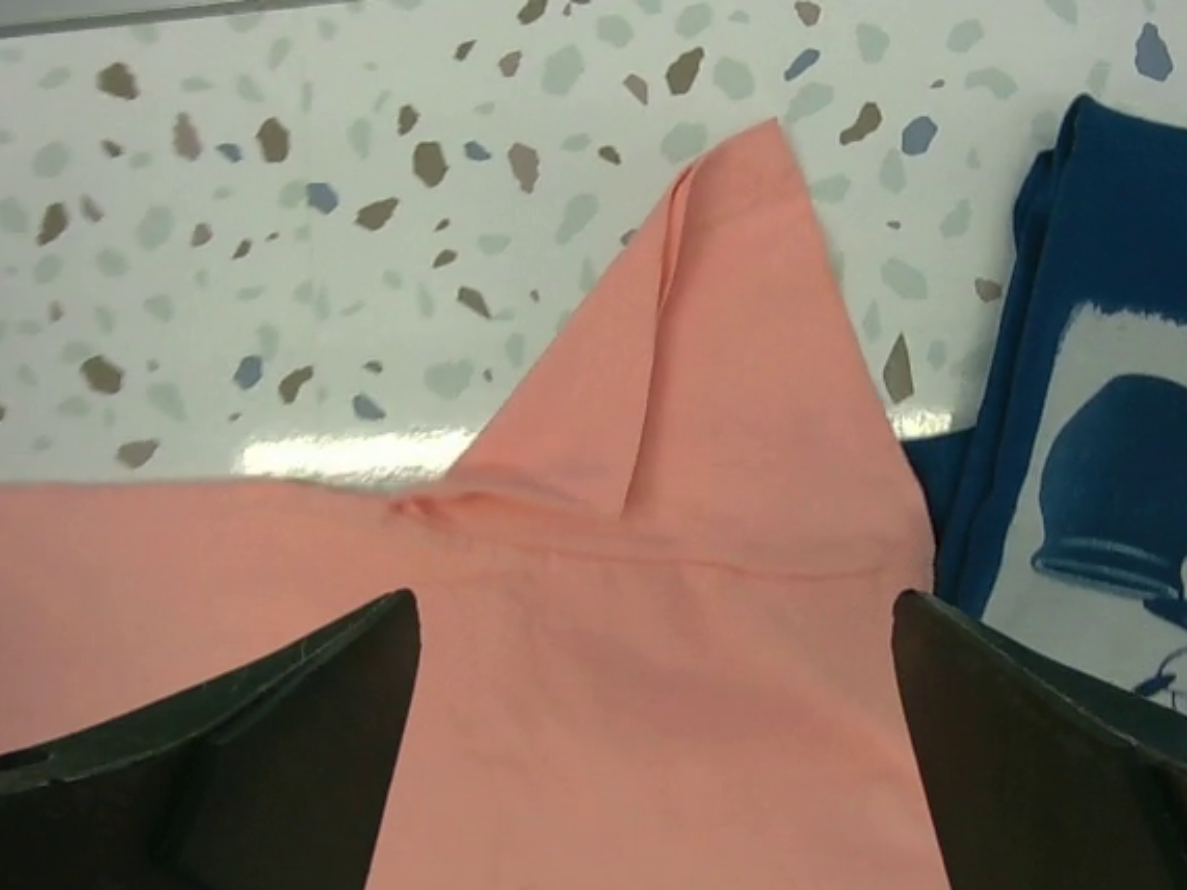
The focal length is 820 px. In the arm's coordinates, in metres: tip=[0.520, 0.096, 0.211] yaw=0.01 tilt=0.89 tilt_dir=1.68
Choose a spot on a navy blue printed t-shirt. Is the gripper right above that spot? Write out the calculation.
Navy blue printed t-shirt: pixel (1144, 416)
Going straight down, the gripper lands at: (720, 559)
Gap right in the picture ≈ 0.152 m
Gap up in the picture ≈ 0.051 m
Picture right, in the arm's axes = (cos(yaw), sin(yaw)) = (cos(0.01), sin(0.01)) = (1.000, 0.010)
Picture up, in the arm's axes = (-sin(yaw), cos(yaw)) = (-0.010, 1.000)
Move = gap right × picture right + gap up × picture up = 0.152 × (1.000, 0.010) + 0.051 × (-0.010, 1.000) = (0.151, 0.053) m
New position = tip + move = (0.520, 0.096) + (0.151, 0.053) = (0.671, 0.149) m
Length of the move = √(0.151² + 0.053²) = 0.160 m
Lined up (within 0.02 m)? 0.160 ≥ 0.02, so no
